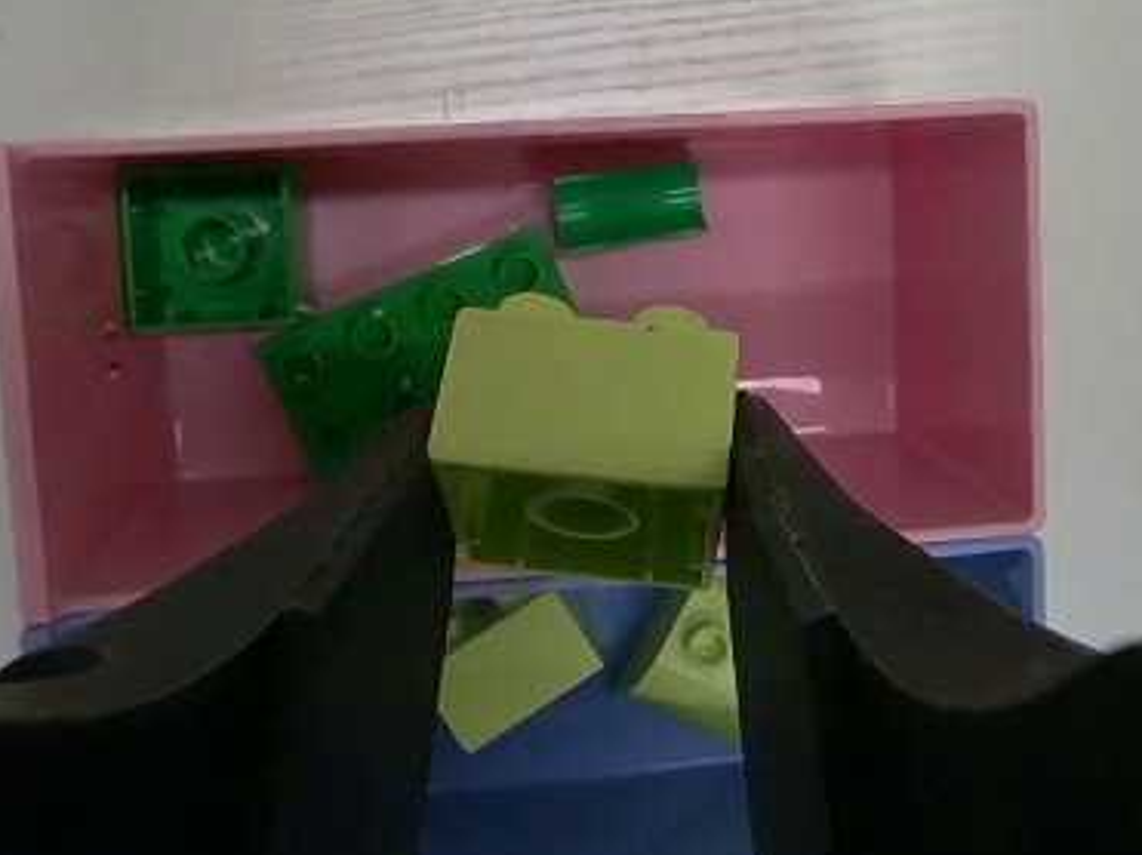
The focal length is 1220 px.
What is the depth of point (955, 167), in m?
0.23
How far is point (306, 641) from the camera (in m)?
0.08
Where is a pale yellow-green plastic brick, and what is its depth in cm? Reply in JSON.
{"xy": [586, 422], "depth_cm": 12.9}
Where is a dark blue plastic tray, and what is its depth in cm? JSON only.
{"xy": [598, 853], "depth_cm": 24.4}
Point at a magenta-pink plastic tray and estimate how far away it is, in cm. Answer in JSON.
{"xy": [875, 293], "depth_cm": 27.1}
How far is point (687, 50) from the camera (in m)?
0.27
